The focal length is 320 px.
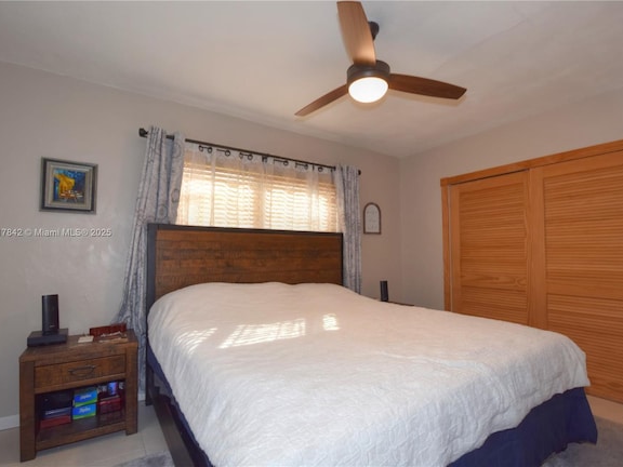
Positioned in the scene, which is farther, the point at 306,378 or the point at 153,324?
the point at 153,324

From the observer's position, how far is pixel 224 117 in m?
3.03

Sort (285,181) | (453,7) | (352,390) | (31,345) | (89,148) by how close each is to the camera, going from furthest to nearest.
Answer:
(285,181)
(89,148)
(31,345)
(453,7)
(352,390)

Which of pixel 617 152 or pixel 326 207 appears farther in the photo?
pixel 326 207

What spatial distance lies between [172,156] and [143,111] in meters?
0.44

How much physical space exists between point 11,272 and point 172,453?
165 cm

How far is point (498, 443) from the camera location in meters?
1.30

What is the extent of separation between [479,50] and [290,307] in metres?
2.21

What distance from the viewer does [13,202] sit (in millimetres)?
2208

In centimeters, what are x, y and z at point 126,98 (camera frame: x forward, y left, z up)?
(259, 149, 109)

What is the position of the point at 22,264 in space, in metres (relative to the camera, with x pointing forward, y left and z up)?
(2.22, 1.98, -0.21)

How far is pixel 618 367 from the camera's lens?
2481 mm

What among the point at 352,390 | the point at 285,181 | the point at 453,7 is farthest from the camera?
the point at 285,181

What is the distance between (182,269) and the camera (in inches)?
103

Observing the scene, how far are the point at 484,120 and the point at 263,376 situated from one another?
3.23 m

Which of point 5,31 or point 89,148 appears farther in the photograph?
point 89,148

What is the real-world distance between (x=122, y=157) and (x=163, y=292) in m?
1.13

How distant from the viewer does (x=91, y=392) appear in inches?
84.7

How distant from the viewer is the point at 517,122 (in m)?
3.12

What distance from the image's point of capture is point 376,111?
2989 mm

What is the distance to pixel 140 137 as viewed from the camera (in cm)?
264

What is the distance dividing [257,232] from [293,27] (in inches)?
67.2

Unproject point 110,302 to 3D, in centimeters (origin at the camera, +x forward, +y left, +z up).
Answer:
(248, 154, -53)
